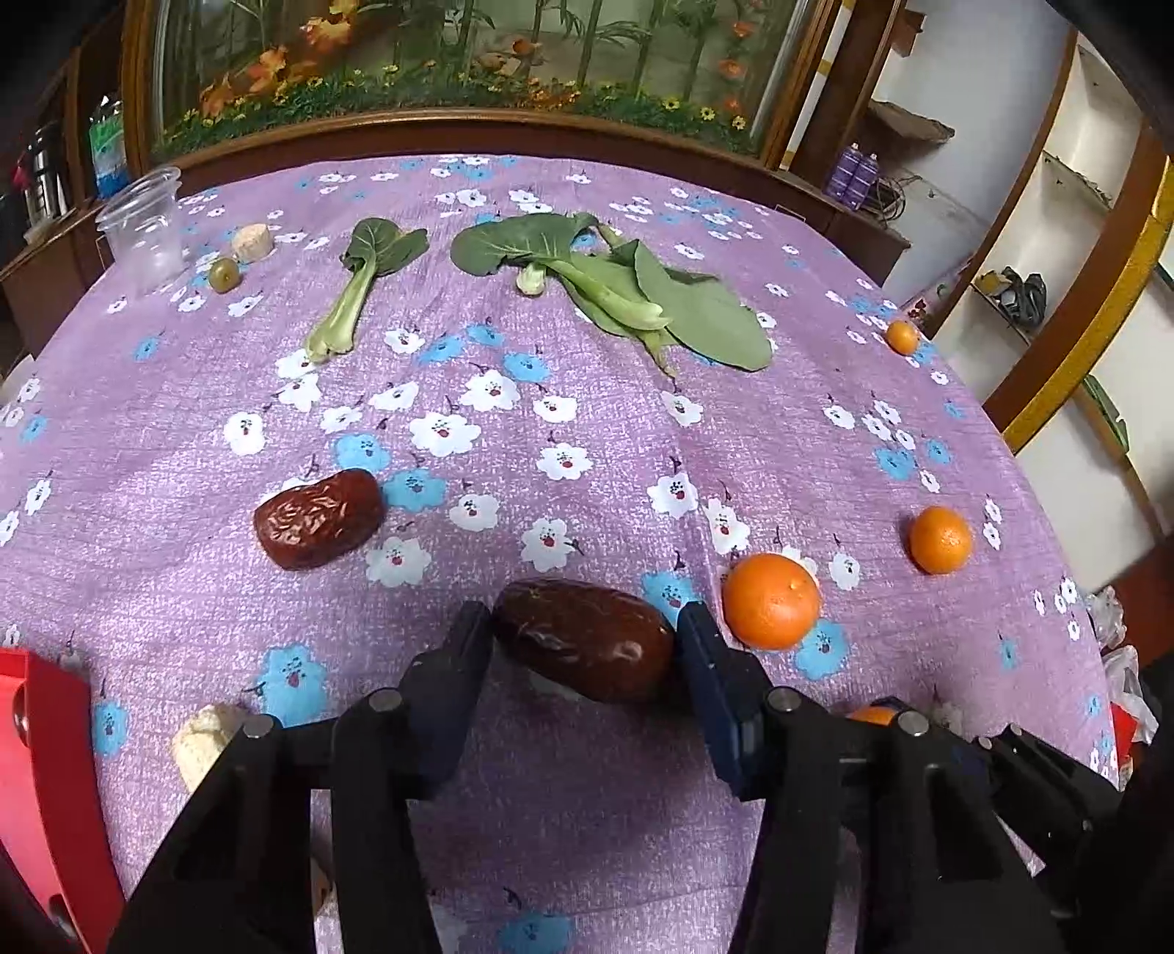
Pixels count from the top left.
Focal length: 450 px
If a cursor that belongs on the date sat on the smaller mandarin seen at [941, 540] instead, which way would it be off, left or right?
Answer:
right
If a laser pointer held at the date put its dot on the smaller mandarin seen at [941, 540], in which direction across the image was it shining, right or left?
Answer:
right
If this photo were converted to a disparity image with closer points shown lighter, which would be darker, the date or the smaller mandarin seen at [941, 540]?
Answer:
the smaller mandarin
